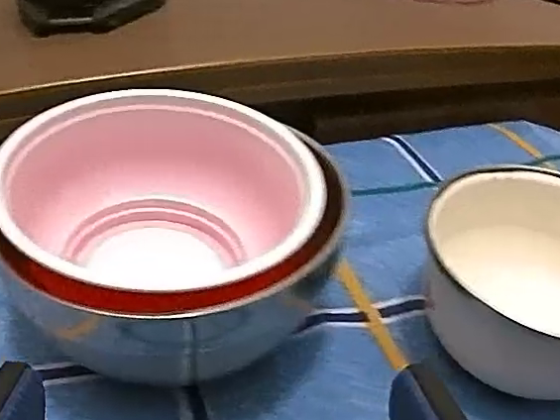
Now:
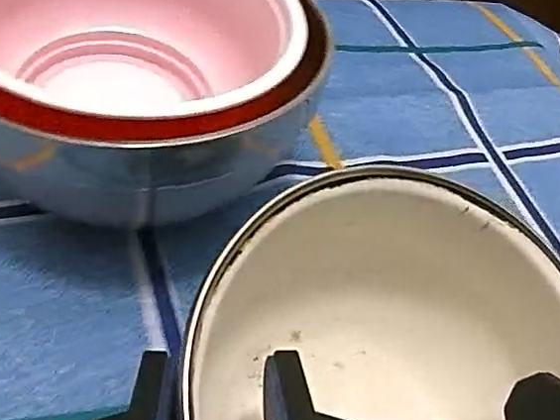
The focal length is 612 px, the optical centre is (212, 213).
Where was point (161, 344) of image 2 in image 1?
out of view
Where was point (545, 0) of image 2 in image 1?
out of view
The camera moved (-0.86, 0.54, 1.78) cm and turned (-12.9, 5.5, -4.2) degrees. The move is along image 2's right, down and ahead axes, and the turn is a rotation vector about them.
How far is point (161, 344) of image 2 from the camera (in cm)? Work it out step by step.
In image 1: out of view, so can't triangulate
Estimated depth: about 17.6 cm
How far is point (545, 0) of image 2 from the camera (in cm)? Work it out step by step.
In image 1: out of view, so can't triangulate
Estimated depth: about 39.8 cm
